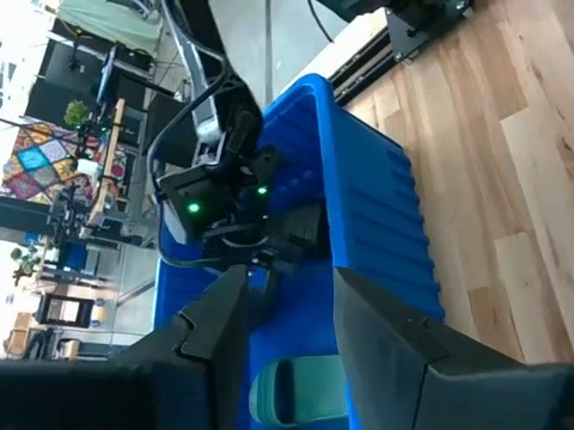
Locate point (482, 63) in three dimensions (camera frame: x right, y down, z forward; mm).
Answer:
(255, -198, 524)

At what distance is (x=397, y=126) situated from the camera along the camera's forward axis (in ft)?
2.038

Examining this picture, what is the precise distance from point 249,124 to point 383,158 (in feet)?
0.723

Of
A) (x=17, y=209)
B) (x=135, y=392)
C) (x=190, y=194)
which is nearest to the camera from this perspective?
(x=135, y=392)

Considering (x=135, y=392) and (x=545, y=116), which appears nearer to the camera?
(x=135, y=392)

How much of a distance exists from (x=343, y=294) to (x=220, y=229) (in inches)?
13.39

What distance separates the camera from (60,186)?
367.2 cm

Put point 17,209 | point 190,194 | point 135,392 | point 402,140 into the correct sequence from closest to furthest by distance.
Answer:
point 135,392, point 190,194, point 402,140, point 17,209

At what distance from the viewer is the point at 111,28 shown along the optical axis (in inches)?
158.59

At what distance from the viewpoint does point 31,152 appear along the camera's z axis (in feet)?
11.706

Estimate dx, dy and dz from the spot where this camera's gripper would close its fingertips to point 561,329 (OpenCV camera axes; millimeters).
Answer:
(260, 90, 276)

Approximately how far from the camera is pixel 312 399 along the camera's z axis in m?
0.591

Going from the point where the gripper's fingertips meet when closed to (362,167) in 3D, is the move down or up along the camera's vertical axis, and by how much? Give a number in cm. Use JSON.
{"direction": "up", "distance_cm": 7.8}

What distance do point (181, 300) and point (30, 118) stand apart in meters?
3.838

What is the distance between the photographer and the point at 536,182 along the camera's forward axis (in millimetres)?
436

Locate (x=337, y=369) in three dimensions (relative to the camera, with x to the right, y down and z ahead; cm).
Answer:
(7.3, 22.6, 56.7)

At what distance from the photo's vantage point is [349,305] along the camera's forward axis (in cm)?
9.1

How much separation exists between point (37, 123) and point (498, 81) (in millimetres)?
4180

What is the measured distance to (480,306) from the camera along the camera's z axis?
45.2 cm

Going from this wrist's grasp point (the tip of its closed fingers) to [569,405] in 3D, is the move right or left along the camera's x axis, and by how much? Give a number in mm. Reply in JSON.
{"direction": "right", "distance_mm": 24}

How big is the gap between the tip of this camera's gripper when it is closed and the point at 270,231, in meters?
0.371

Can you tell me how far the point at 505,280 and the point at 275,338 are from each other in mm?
413

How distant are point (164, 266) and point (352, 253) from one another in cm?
44.3

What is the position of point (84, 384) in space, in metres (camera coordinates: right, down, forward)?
(-0.018, 0.015, 0.033)

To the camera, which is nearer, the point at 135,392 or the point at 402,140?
the point at 135,392

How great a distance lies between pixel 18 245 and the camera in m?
3.663

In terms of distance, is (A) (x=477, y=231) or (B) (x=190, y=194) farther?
(A) (x=477, y=231)
